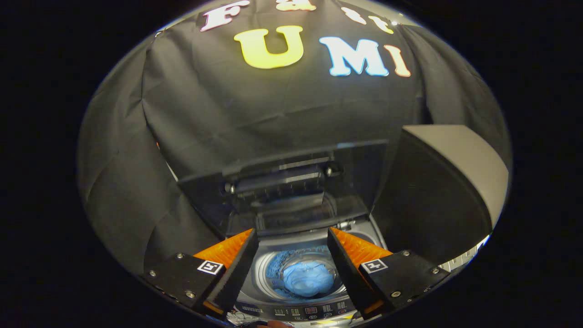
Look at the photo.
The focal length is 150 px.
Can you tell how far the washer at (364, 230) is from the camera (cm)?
30.8 centimetres
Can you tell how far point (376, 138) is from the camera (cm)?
78.2 centimetres
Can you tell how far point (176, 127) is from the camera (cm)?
45.4 centimetres
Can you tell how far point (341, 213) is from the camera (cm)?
32.7 centimetres
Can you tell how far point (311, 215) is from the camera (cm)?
31.8 centimetres
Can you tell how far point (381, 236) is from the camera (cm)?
28.2 centimetres
